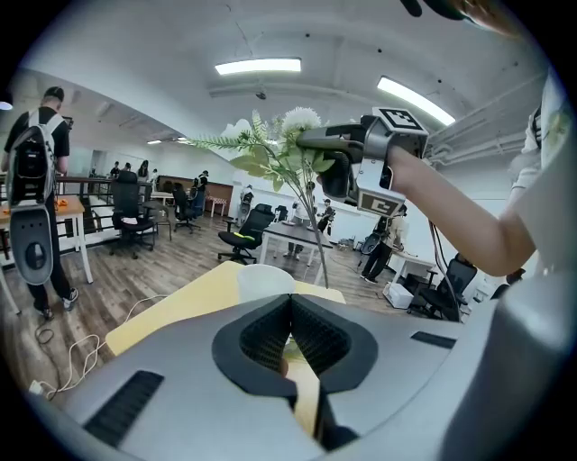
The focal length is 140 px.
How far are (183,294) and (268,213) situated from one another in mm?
2225

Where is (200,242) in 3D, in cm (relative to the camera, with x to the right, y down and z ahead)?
(-189.5, 31.7, 268.8)

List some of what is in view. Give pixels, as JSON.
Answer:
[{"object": "stems", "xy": [317, 238]}]

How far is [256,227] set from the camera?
2387 millimetres

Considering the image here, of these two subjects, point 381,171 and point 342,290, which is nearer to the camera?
point 381,171

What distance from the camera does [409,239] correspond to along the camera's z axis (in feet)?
10.765

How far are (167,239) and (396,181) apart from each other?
3374 mm

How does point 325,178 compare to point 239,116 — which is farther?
point 239,116

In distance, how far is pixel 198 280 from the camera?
484mm

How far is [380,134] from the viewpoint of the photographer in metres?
0.128

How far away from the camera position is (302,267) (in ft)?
9.337

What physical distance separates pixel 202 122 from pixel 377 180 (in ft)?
14.666

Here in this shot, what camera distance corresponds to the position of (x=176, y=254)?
1.922 metres

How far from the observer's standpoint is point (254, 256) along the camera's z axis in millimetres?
2729

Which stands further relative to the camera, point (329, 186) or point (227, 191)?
point (227, 191)

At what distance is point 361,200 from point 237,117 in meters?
5.417

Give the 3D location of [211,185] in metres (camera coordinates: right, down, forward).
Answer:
(-3.701, -2.063, 6.014)

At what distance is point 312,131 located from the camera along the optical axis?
0.183 metres
